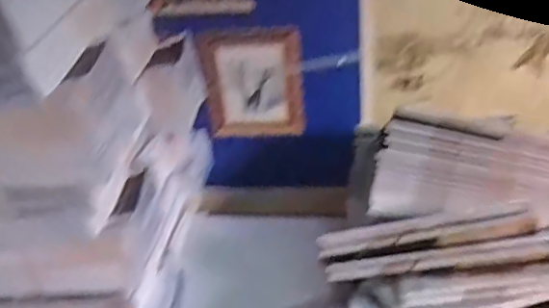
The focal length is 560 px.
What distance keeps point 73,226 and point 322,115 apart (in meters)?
0.353

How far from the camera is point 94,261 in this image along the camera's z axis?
1.575 ft

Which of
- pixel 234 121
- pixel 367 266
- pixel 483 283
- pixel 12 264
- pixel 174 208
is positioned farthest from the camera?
pixel 234 121

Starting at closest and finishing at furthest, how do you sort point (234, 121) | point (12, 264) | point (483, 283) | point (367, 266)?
point (483, 283)
point (367, 266)
point (12, 264)
point (234, 121)

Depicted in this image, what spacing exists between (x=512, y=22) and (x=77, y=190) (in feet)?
1.643

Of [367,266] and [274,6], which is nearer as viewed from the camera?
[367,266]

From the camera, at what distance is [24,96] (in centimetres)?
40.7

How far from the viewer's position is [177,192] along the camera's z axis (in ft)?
2.113

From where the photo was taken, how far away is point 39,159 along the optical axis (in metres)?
0.431

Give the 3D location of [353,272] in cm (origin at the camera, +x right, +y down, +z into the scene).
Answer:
(6.5, 9.7, 45.2)

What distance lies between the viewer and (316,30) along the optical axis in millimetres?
656

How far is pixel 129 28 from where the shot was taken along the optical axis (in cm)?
56.5

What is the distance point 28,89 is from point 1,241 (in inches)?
6.37

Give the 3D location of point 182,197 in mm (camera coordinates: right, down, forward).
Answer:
(-107, 51, 649)

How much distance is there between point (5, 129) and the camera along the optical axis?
418 millimetres

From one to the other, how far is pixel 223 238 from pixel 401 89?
285mm

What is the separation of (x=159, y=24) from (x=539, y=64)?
1.490ft

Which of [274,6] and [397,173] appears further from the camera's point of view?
[274,6]

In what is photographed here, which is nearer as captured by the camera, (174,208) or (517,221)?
(517,221)

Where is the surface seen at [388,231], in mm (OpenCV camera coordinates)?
(97, 66, 470)

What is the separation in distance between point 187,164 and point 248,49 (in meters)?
0.158

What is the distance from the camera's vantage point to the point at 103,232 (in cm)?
47.6

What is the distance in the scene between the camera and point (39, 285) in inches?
19.69
